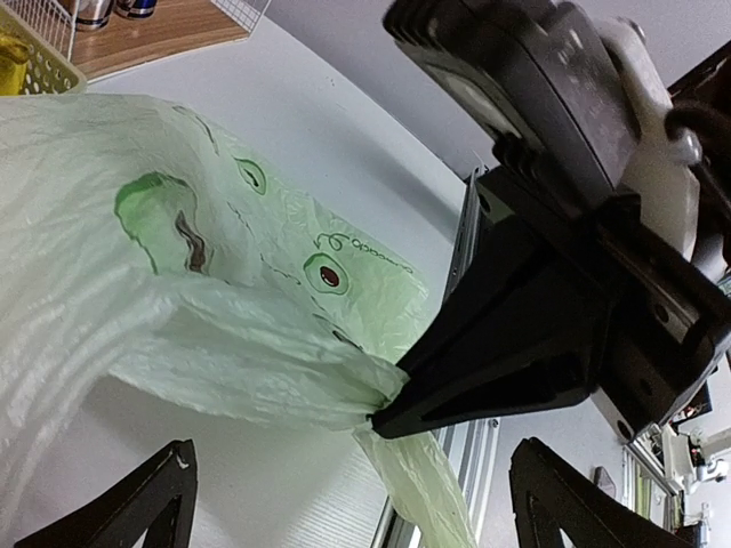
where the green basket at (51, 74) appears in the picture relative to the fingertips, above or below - Above.
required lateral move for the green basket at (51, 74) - Left.
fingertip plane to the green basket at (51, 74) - 20 centimetres.
